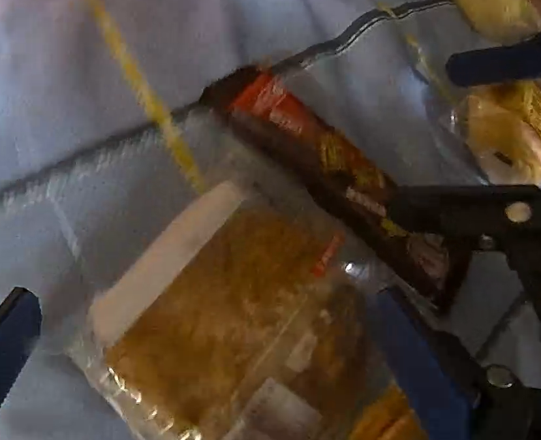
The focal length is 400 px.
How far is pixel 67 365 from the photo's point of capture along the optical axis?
12.5cm

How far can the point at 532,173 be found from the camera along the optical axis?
0.532ft

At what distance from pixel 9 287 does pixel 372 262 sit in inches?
5.46

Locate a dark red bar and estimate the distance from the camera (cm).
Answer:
(340, 168), 16.3 cm

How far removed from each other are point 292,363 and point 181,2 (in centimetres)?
17.5

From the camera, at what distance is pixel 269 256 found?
14.0 centimetres

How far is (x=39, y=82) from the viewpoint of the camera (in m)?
0.14

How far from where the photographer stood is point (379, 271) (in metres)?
0.15

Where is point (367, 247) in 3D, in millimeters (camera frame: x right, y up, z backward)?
(38, -11, -157)

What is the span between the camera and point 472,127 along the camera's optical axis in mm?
191

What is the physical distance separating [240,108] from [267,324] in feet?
0.29

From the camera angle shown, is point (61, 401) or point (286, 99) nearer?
point (61, 401)

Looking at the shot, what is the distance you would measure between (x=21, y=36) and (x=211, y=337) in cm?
15.6

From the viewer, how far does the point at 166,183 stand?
0.16m

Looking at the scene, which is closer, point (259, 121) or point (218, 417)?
point (218, 417)

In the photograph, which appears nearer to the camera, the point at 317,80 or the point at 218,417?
the point at 218,417

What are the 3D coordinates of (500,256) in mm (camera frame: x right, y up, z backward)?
(141, -25, -215)

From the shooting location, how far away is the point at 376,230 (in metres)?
0.15
